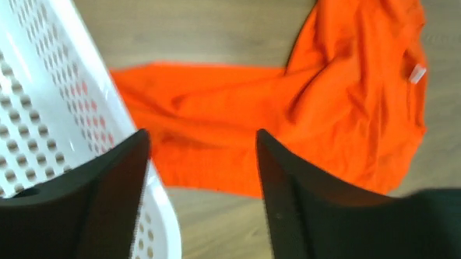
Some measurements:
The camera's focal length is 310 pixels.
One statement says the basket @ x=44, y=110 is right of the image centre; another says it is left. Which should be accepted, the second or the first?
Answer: The second
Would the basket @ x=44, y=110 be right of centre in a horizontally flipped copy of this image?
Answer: Yes
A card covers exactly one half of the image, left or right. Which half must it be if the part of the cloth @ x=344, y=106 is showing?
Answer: Left
